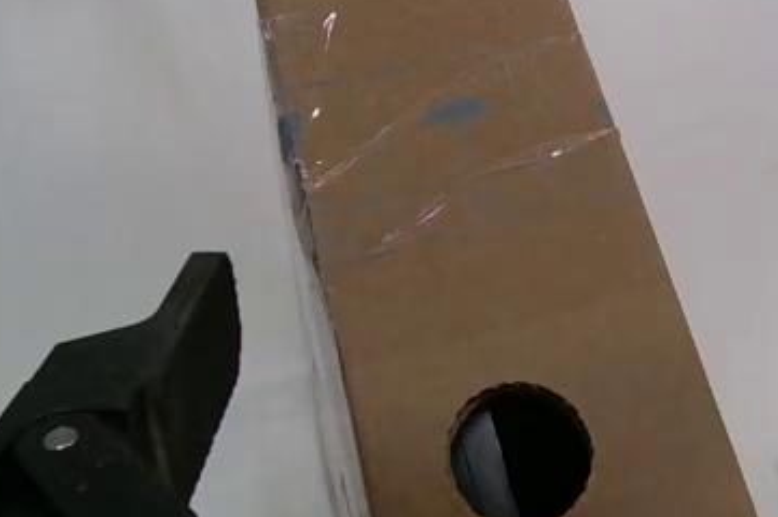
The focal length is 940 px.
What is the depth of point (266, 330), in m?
0.38
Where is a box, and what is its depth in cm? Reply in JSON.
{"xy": [505, 311], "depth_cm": 13.3}
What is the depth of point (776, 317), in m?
0.40
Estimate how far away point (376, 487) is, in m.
0.12
